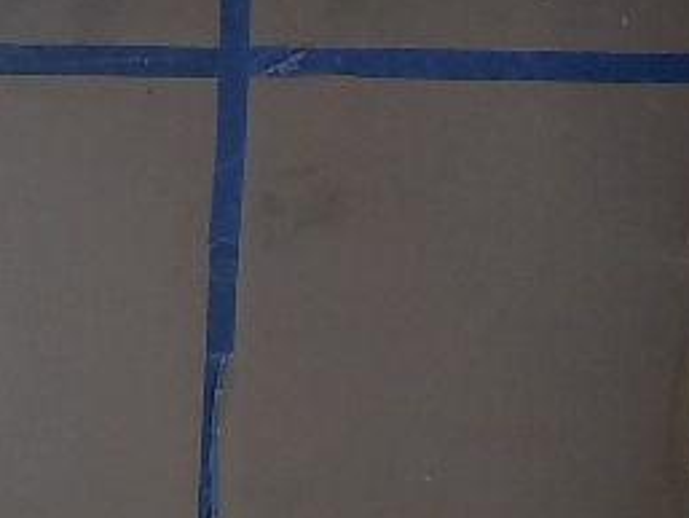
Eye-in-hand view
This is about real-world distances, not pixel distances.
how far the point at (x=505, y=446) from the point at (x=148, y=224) 0.152 metres or so.
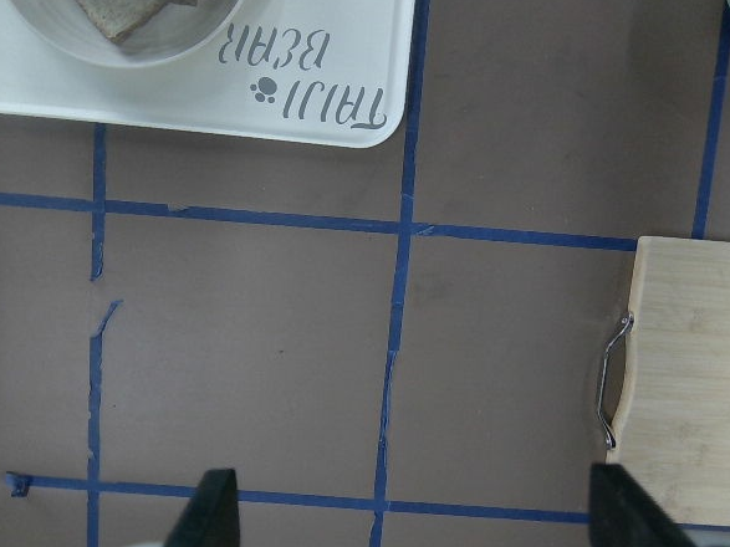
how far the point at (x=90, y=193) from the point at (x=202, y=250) 0.099 metres or so.
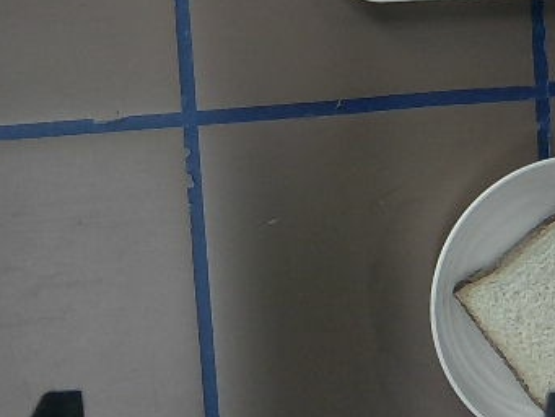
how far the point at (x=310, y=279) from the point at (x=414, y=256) 0.074 metres or so.
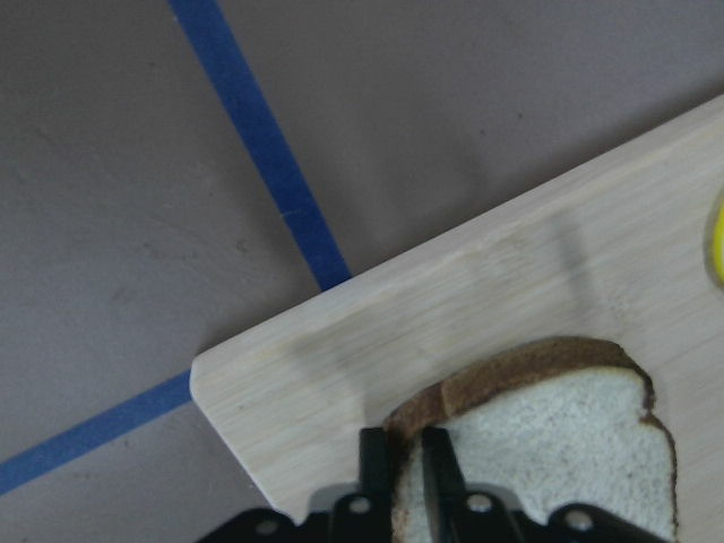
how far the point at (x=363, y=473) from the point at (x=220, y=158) 0.087 metres or so.
